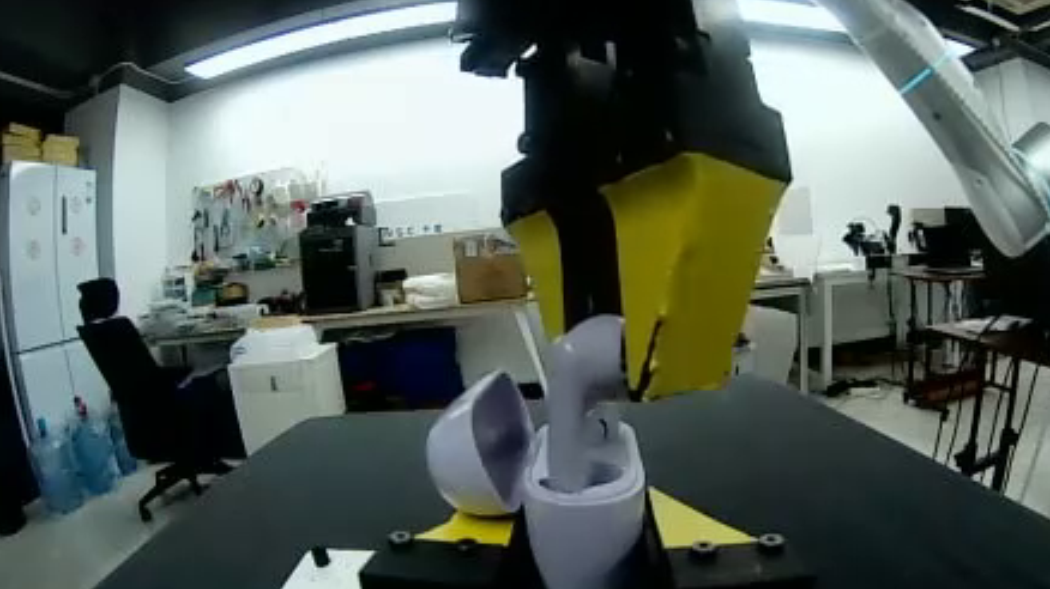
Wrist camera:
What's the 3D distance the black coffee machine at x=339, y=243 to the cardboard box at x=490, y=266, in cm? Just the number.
87.3
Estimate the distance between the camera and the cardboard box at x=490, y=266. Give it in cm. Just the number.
239.8
